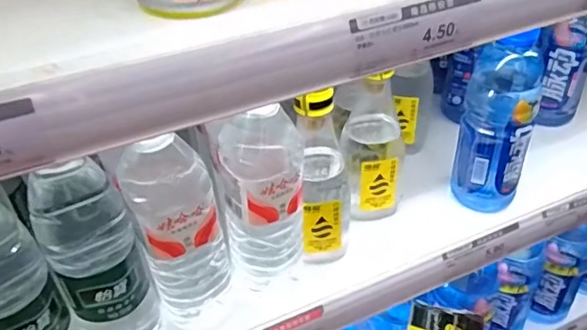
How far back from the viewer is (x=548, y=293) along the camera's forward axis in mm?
773

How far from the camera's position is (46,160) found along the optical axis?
0.297m

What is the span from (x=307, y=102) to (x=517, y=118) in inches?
8.31

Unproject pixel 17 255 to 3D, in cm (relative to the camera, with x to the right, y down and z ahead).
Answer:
(-20.5, 6.8, 40.7)

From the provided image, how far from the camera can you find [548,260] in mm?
738

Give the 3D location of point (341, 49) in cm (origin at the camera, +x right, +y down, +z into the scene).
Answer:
(3.0, -7.1, 33.8)

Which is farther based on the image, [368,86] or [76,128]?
[368,86]

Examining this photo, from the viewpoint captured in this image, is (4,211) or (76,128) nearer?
(76,128)

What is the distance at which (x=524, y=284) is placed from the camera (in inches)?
28.21

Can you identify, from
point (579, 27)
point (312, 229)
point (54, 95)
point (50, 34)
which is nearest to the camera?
point (54, 95)

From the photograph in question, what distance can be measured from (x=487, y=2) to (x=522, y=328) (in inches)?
23.26

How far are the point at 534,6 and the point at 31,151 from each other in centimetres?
34.4

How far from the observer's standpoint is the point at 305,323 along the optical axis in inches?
19.58

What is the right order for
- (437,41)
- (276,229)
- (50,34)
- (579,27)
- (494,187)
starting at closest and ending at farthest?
1. (50,34)
2. (437,41)
3. (276,229)
4. (494,187)
5. (579,27)

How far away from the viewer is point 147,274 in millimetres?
444

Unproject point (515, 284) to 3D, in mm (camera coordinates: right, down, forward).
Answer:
(303, 162, 714)

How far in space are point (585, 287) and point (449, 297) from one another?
0.359 m

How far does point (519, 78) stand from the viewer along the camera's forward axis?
0.507 meters

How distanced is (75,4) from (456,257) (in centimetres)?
41.3

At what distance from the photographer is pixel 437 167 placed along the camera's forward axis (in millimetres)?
694

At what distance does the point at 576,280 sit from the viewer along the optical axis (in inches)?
30.19

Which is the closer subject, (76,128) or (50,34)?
(76,128)
